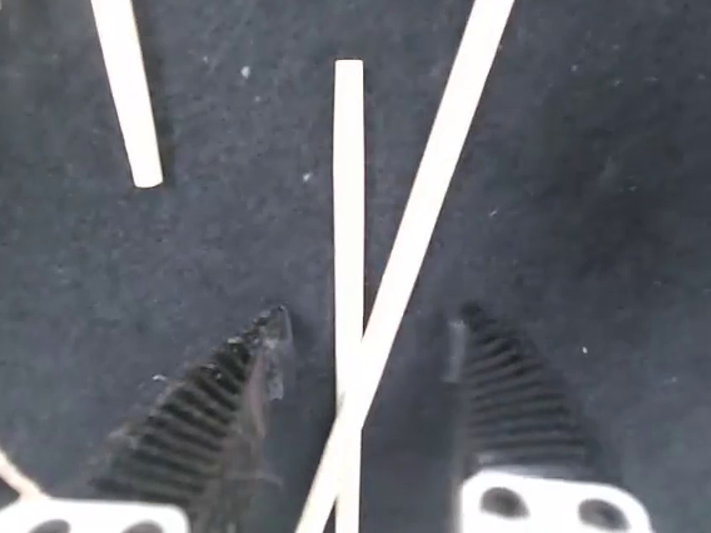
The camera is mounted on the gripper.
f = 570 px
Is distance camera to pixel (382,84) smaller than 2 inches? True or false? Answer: False.
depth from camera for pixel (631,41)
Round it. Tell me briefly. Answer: Roughly 4 inches from the viewpoint.
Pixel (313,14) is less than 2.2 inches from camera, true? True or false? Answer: False.
